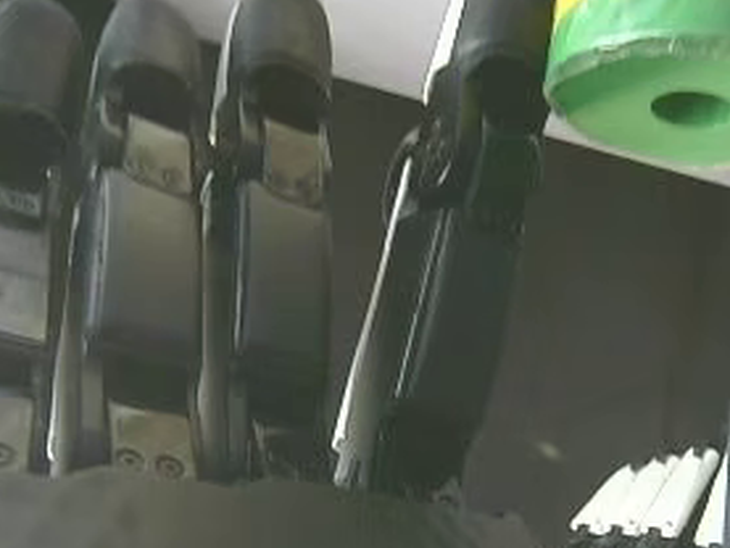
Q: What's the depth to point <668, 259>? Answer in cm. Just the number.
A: 80.5
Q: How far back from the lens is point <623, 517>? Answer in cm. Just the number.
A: 40.1
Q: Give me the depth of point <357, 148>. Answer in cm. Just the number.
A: 77.5
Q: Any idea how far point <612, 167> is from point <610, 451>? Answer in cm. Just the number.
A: 26.3
